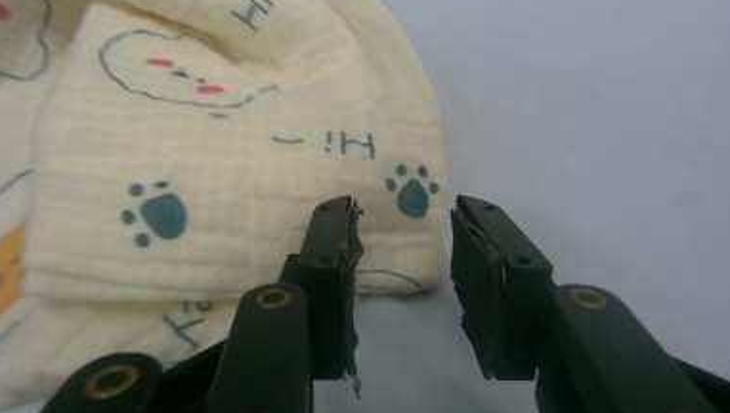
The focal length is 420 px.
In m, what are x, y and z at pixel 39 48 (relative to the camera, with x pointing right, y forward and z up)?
(-0.134, 0.170, 0.065)

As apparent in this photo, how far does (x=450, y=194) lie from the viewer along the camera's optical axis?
135 millimetres

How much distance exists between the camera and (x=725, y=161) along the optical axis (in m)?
0.130

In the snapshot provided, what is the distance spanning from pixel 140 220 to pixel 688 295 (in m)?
0.144

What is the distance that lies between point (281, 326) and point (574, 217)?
0.337 feet

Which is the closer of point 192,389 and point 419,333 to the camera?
point 192,389

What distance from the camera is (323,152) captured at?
0.100 meters

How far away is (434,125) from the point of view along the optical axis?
112 millimetres

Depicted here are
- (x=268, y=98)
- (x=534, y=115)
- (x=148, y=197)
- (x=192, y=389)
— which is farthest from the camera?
(x=534, y=115)

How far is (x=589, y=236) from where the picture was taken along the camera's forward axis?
125 millimetres

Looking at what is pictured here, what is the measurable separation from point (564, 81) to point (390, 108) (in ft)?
0.248

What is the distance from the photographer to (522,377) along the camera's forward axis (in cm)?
7.2

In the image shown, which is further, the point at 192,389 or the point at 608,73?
the point at 608,73

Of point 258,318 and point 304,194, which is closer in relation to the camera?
point 258,318

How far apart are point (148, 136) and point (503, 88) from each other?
0.382ft

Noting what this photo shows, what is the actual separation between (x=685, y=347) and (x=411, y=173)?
0.089 m

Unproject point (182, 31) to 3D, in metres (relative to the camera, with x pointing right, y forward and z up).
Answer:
(-0.058, 0.132, 0.056)

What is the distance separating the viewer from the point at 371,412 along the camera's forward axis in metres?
0.113

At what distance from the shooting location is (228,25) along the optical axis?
13.0cm

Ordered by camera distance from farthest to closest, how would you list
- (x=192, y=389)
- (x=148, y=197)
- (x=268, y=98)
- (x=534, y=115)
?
(x=534, y=115), (x=268, y=98), (x=148, y=197), (x=192, y=389)

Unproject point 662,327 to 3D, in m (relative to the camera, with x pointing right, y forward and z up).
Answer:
(0.082, 0.113, -0.034)

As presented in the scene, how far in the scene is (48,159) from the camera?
0.090m

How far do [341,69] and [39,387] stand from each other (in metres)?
0.111
